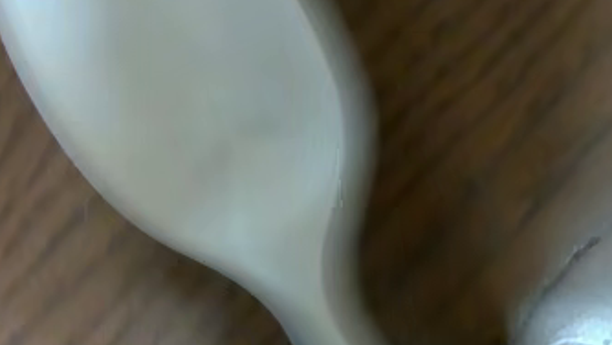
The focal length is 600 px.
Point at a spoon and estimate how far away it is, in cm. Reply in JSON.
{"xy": [180, 50], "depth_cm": 7.5}
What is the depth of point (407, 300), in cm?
9.2
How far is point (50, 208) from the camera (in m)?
0.092
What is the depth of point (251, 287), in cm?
9.2
